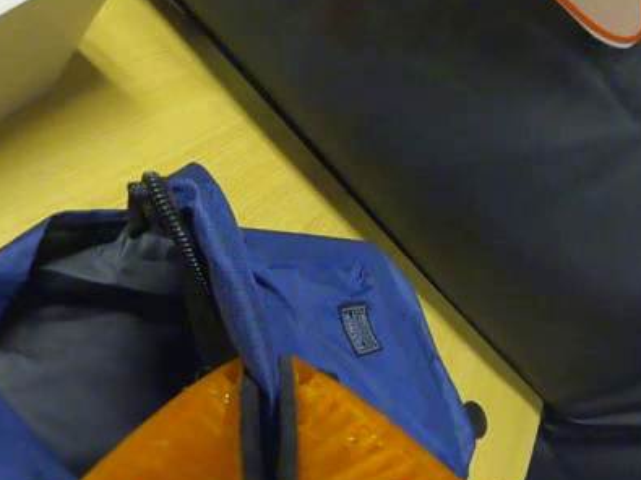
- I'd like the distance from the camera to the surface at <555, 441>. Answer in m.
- About 0.676 metres.
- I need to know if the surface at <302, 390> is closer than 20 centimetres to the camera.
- Yes.
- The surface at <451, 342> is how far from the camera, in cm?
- About 61.9 centimetres.
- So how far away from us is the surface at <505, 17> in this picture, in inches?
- About 14.6 inches.
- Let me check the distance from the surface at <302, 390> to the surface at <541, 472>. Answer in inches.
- About 29.6 inches.
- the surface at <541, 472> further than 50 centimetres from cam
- Yes.
